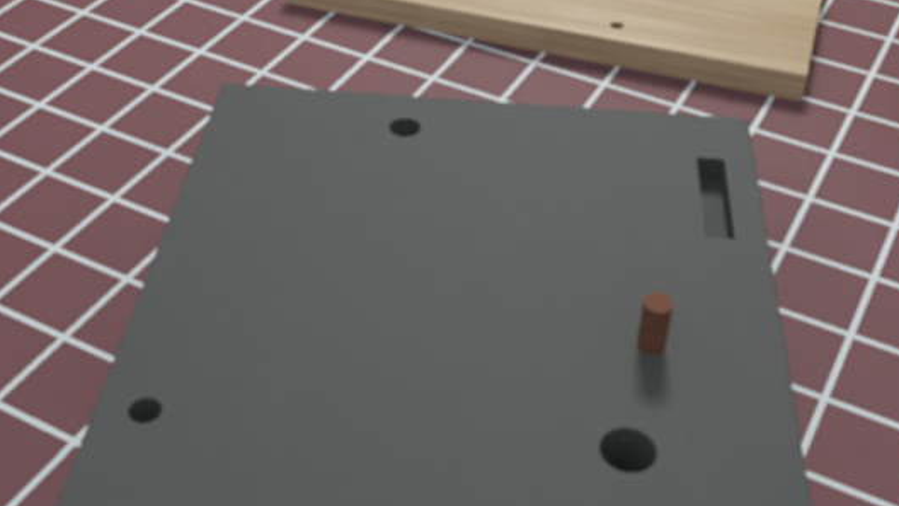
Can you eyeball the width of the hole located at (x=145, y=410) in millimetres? 7 mm.
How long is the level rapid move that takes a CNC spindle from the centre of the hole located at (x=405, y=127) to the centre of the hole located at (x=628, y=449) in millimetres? 122 mm.
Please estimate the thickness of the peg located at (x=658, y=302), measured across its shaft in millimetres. 7 mm.
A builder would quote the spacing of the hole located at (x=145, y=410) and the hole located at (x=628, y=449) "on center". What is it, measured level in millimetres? 102 mm.
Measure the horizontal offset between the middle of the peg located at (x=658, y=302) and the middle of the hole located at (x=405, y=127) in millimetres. 99 mm.
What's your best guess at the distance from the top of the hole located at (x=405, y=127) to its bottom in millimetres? 5 mm.
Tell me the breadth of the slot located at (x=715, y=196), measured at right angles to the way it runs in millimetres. 7 mm.
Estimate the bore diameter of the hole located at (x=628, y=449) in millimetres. 12 mm.
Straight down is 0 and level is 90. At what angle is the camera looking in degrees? 48°.
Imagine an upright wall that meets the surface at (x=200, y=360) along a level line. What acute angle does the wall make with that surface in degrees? 90°.
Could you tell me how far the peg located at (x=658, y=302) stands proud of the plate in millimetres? 13 mm.
